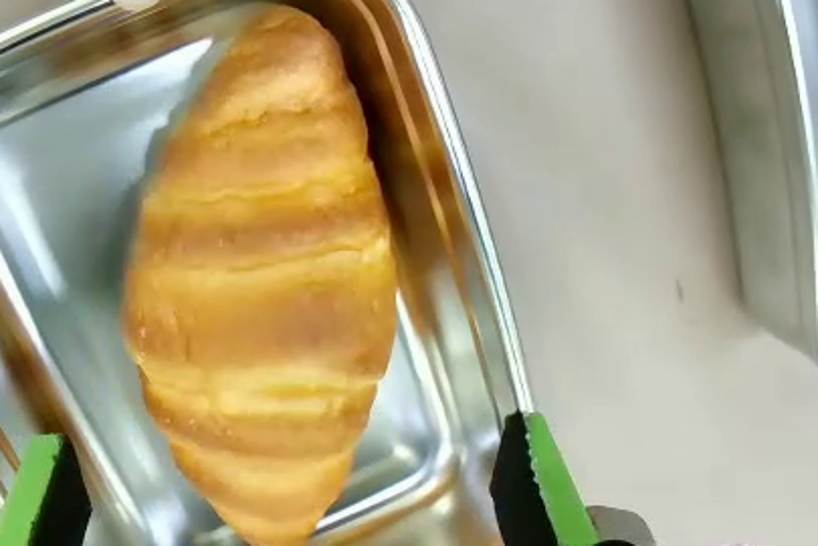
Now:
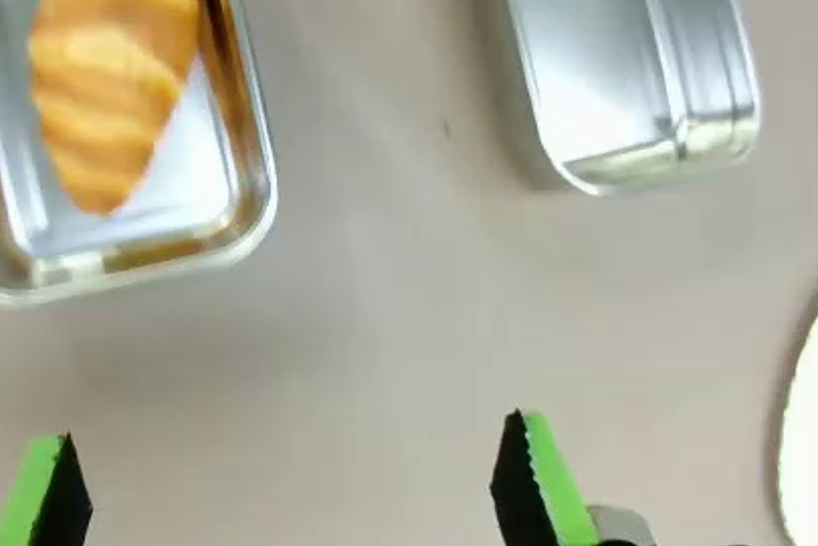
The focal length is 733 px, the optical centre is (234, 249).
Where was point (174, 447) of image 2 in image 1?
out of view
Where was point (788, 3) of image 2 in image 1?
out of view
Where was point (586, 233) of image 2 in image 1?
[795, 355]
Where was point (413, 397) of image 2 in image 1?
out of view
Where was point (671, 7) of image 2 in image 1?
out of view
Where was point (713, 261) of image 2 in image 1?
out of view
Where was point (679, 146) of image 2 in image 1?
out of view
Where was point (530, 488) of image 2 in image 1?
on the gripper
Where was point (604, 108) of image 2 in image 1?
out of view
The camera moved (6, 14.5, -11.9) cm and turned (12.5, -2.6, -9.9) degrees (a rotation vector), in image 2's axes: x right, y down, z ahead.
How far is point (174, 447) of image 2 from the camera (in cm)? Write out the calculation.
Same point in image 1: out of view, so can't triangulate
Depth by eye: about 32.9 cm
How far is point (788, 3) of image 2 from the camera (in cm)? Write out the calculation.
Same point in image 1: out of view, so can't triangulate
Depth by eye: about 33.4 cm
